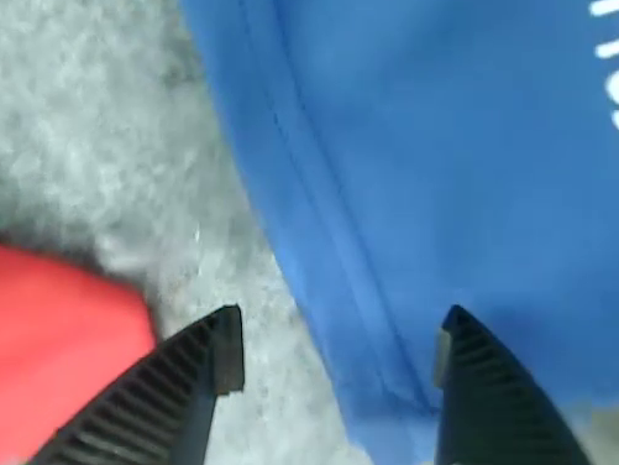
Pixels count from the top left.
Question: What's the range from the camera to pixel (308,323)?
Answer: 0.145 m

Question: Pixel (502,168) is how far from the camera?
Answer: 0.128 m

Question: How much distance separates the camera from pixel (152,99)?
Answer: 0.119 m

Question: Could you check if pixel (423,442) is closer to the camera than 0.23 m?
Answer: yes

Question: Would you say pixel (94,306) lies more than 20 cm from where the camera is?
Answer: no

